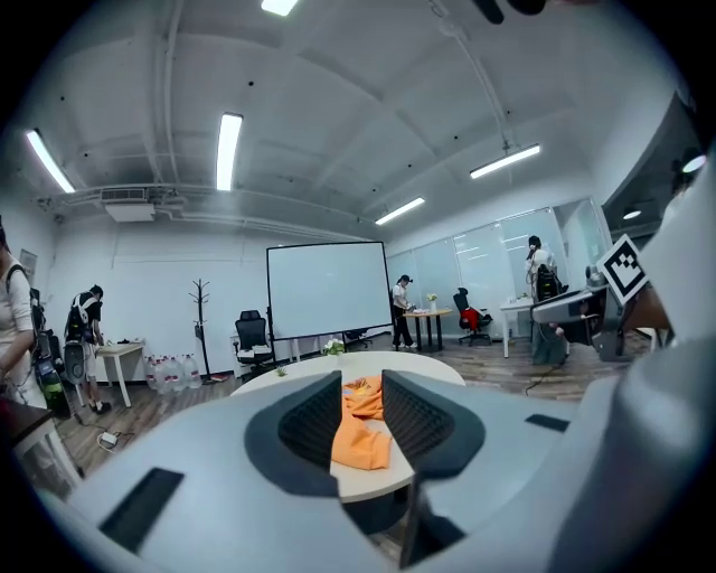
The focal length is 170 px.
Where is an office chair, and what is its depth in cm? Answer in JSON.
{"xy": [254, 337], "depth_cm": 255.3}
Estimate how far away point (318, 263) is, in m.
1.614
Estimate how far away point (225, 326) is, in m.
2.518
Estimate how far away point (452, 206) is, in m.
3.518
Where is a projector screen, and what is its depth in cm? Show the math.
Location: (327, 290)
Edges: (269, 294), (388, 284)
Apparent size = sqrt((388 - 269)^2 + (294 - 284)^2) = 119 px
Real size: about 119.1 cm
Distance = focal length * real size / apparent size = 170 * 119.1 / 119 = 170.1 cm
